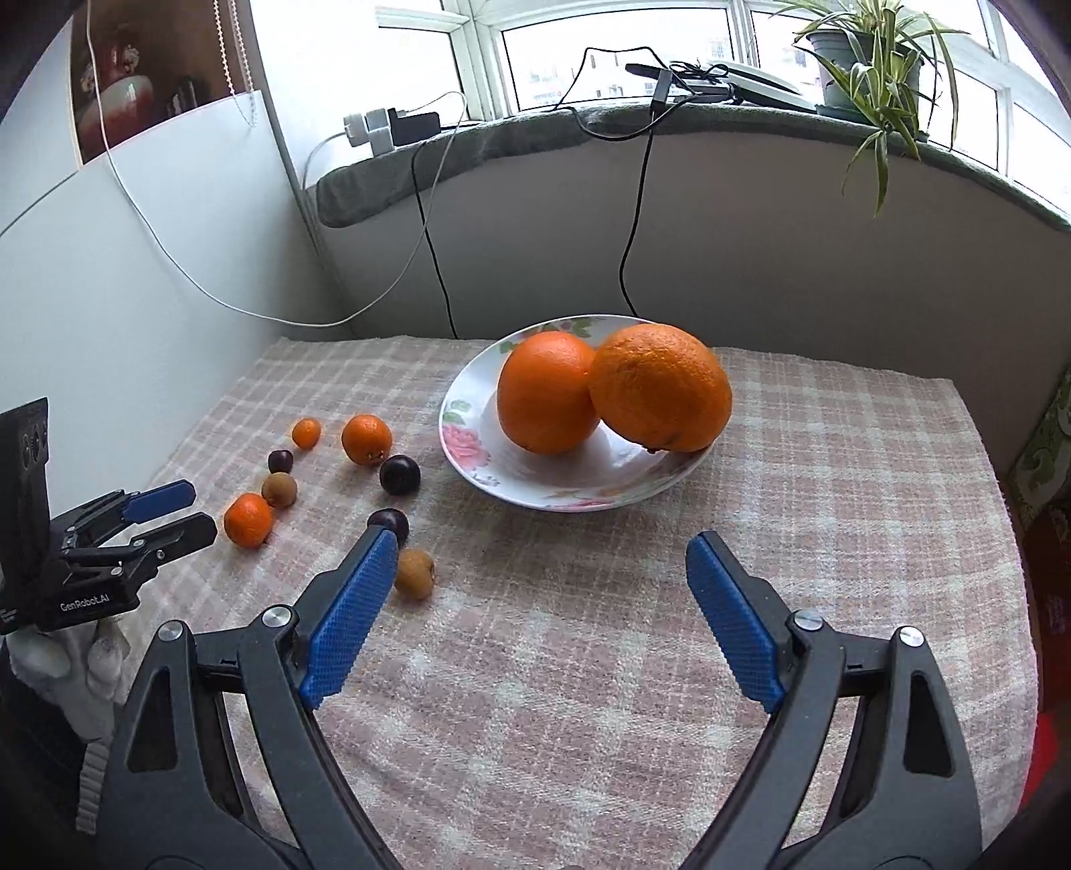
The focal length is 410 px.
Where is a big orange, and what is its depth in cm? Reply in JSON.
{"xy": [660, 388], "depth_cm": 16.9}
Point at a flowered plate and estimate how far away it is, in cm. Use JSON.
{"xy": [608, 472], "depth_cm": 23.1}
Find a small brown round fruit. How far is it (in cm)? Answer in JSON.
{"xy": [414, 578], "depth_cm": 19.3}
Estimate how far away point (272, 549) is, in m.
0.24
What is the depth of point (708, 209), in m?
0.34
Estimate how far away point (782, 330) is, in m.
0.40
